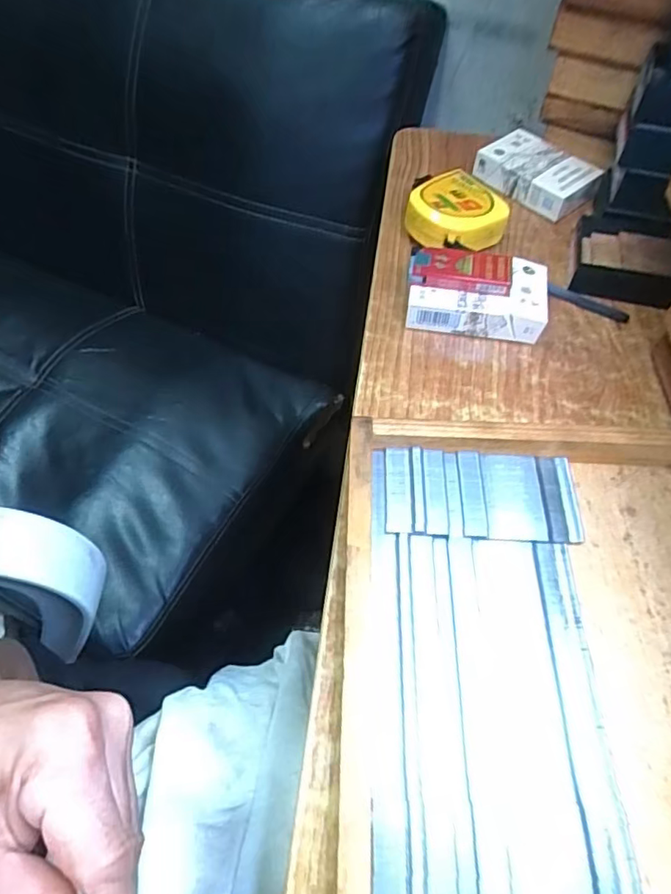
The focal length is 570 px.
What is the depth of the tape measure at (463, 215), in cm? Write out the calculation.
Opposite edges: (404, 209), (510, 209)
Actual size ~ 8.0 cm
Apparent size = 510 - 404 = 106 px
Distance from the camera = focal length * actual size / apparent size = 570 * 8.0 / 106 = 43.0 cm
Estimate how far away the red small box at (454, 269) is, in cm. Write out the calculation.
Opposite edges: (409, 263), (511, 276)
Actual size ~ 6.9 cm
Apparent size = sqrt((511 - 409)**2 + (276 - 263)**2) = 103 px
Distance from the camera = focal length * actual size / apparent size = 570 * 6.9 / 103 = 38.2 cm
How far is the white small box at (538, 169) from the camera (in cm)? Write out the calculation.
Opposite edges: (482, 147), (588, 201)
Actual size ~ 10.0 cm
Apparent size = sqrt((588 - 482)**2 + (201 - 147)**2) = 119 px
Distance from the camera = focal length * actual size / apparent size = 570 * 10.0 / 119 = 47.9 cm
